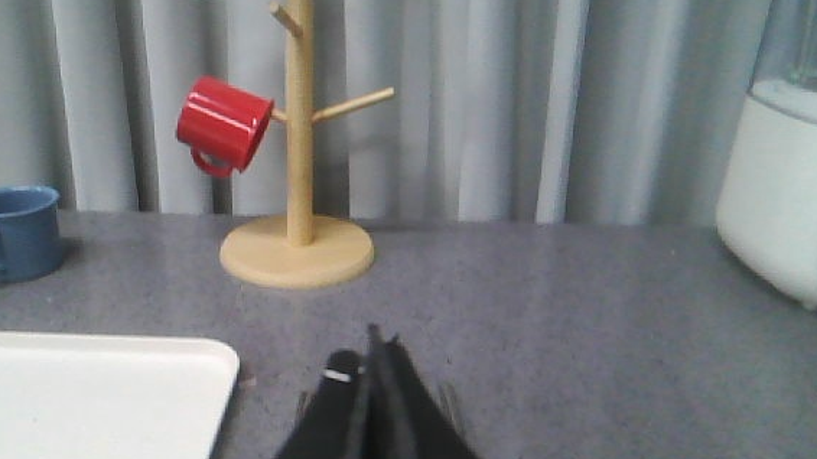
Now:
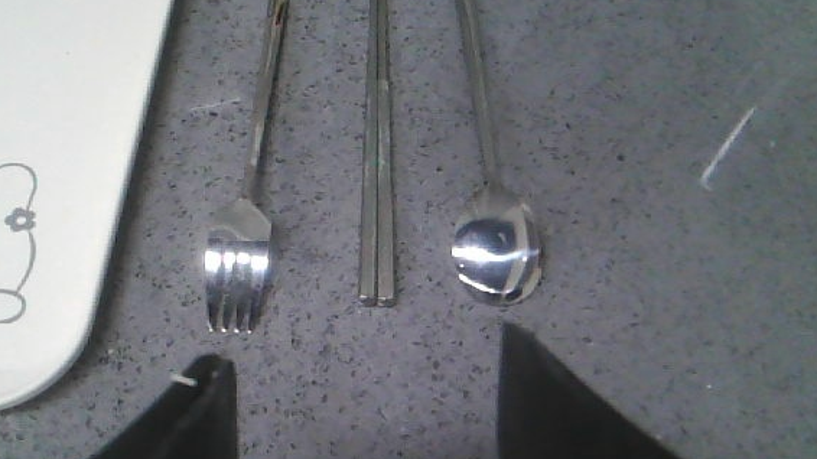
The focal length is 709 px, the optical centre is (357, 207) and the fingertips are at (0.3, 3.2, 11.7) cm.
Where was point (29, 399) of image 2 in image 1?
out of view
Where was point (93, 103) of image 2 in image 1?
out of view
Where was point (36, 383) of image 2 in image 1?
out of view
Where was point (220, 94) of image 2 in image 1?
out of view
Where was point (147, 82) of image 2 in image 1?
[206, 455]
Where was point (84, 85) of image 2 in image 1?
out of view
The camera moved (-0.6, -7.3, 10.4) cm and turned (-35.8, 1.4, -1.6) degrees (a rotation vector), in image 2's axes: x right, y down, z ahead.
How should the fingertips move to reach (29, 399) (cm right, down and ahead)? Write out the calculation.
Same point in image 1: out of view, so can't triangulate
Estimated depth ≈ 24.3 cm
Right of the camera ≈ -11.1 cm
Down from the camera ≈ 6.5 cm
From the fingertips = (right, down, depth) - fingertips = (-11.1, 6.5, 24.3) - (0.3, 3.2, 11.7) = (-11.4, 3.3, 12.6) cm
Between the fingers? no
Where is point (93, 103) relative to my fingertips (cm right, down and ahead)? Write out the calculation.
Same point in image 1: out of view, so can't triangulate
Estimated depth ≈ 32.1 cm
Right of the camera = (x - centre x) × depth / focal length = (93 - 357) × 32.1 / 709 = -12.0 cm
Down from the camera = (y - centre y) × depth / focal length = (103 - 207) × 32.1 / 709 = -4.7 cm
From the fingertips = (right, down, depth) - fingertips = (-12.0, -4.7, 32.1) - (0.3, 3.2, 11.7) = (-12.3, -7.9, 20.4) cm
Between the fingers? no
